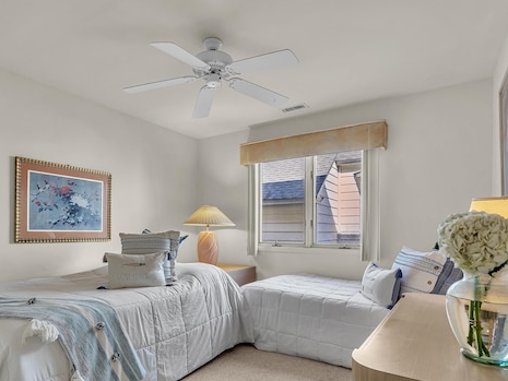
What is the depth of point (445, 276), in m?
2.271
